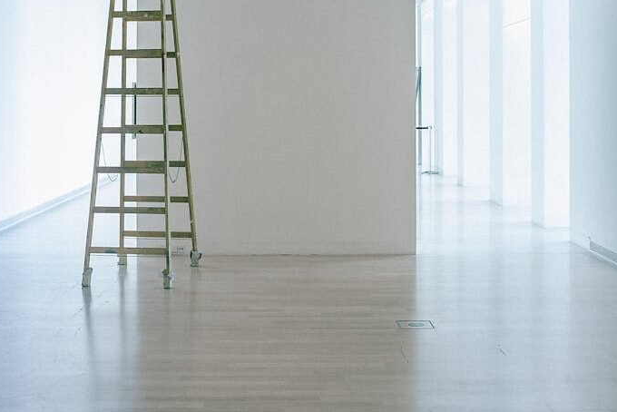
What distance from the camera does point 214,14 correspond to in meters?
7.77

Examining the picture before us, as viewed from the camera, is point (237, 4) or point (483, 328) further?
point (237, 4)

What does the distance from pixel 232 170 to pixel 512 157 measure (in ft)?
17.2

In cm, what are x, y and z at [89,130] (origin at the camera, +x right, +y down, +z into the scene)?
(-353, -122, 1488)

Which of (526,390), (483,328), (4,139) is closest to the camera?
(526,390)

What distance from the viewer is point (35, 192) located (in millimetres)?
11260

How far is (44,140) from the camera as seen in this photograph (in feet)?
38.2

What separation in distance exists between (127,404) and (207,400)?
32 centimetres

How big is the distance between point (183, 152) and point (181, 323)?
8.13 feet

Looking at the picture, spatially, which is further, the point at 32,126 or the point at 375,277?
the point at 32,126

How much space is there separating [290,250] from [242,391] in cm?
392

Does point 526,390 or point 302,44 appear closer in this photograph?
point 526,390

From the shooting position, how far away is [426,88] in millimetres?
20116

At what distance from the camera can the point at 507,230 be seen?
9.14m

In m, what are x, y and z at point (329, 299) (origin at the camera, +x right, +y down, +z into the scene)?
(0.14, 0.60, 5.94)

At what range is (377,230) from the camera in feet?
25.7

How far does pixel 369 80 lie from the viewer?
780cm

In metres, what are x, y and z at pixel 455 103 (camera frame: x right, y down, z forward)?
(2.71, -1.91, 17.10)

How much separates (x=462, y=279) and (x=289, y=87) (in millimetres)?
2348

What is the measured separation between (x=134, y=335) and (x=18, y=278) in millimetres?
2123

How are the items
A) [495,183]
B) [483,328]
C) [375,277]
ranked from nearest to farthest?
[483,328] < [375,277] < [495,183]

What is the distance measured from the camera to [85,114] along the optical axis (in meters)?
14.4

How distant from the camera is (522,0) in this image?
11.6 meters
